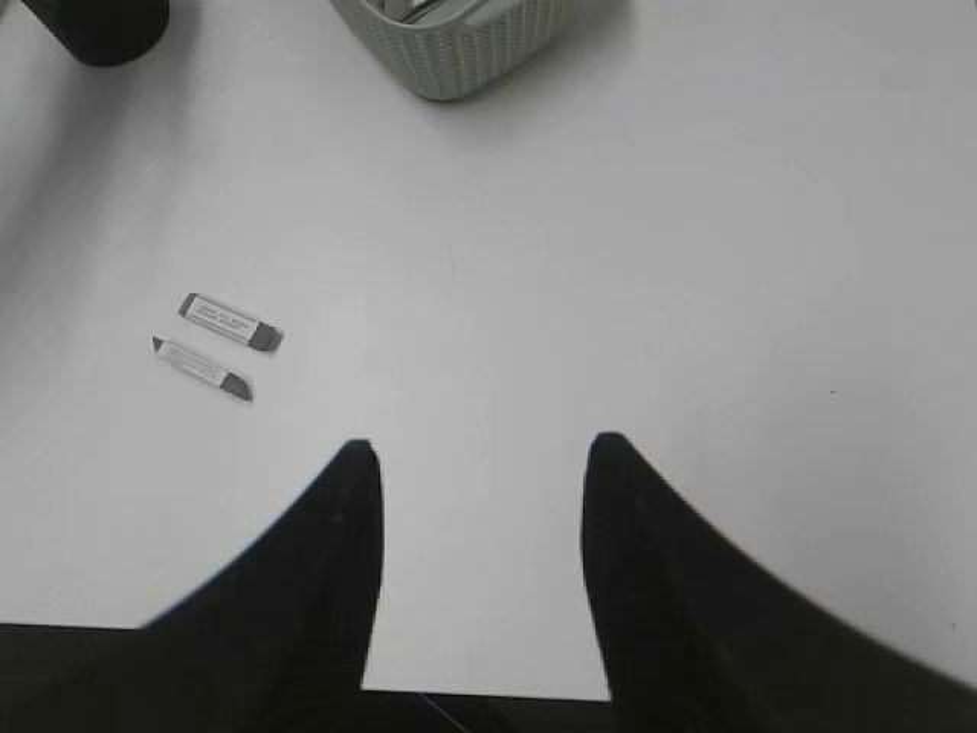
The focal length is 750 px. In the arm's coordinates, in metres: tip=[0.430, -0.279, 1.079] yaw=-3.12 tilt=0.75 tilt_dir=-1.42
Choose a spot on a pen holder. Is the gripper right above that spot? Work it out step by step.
Pen holder: at (443, 60)
Spot straight below the gripper: (541, 555)
Offset right in the picture ~ -0.042 m
Offset up in the picture ~ 0.268 m
Picture right, in the arm's axes = (cos(yaw), sin(yaw)) = (cos(-3.12), sin(-3.12)) = (-1.000, -0.022)
Picture up, in the arm's axes = (-sin(yaw), cos(yaw)) = (0.022, -1.000)
Move = offset right * picture right + offset up * picture up = -0.042 * (-1.000, -0.022) + 0.268 * (0.022, -1.000) = (0.048, -0.267) m
New position = tip + move = (0.430, -0.279) + (0.048, -0.267) = (0.478, -0.546) m
Length of the move = sqrt(0.048**2 + (-0.267)**2) = 0.271 m
Lined up (within 0.02 m)? 0.271 >= 0.02, so no
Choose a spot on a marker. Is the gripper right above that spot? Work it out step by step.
Marker: at (171, 351)
Spot straight below the gripper: (541, 555)
Offset right in the picture ~ -0.209 m
Offset up in the picture ~ 0.118 m
Picture right, in the arm's axes = (cos(yaw), sin(yaw)) = (cos(-3.12), sin(-3.12)) = (-1.000, -0.022)
Picture up, in the arm's axes = (-sin(yaw), cos(yaw)) = (0.022, -1.000)
Move = offset right * picture right + offset up * picture up = -0.209 * (-1.000, -0.022) + 0.118 * (0.022, -1.000) = (0.212, -0.113) m
New position = tip + move = (0.430, -0.279) + (0.212, -0.113) = (0.642, -0.392) m
Length of the move = sqrt(0.212**2 + (-0.113)**2) = 0.240 m
Lined up (within 0.02 m)? 0.240 >= 0.02, so no
